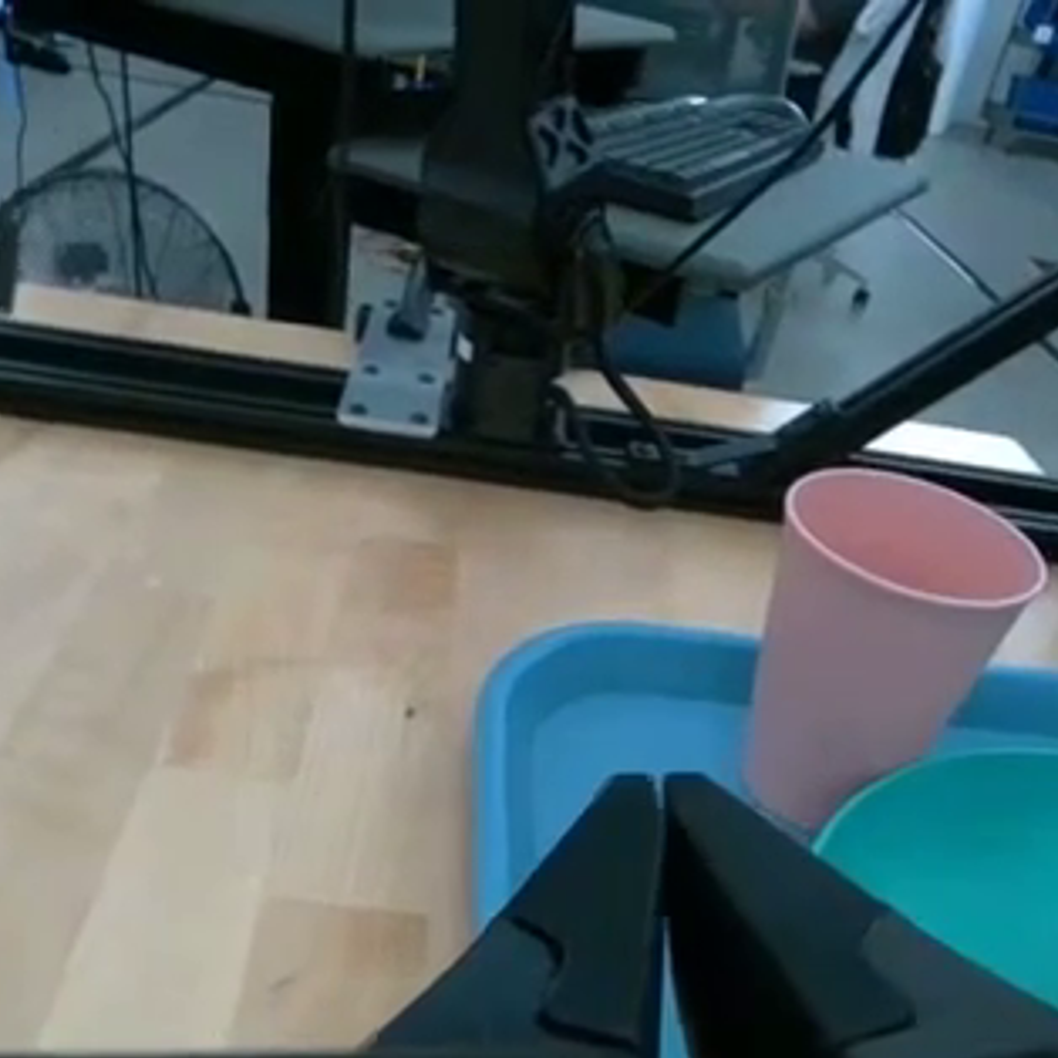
Input: Along whichever side is longest, how long is the pale pink plastic cup seen at (x=877, y=658), in m? Return JSON.
Output: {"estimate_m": 0.121}
Input: How wide should I open the fingers to get around the pale pink plastic cup seen at (x=877, y=658), in m? Return JSON.
Output: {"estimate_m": 0.069}
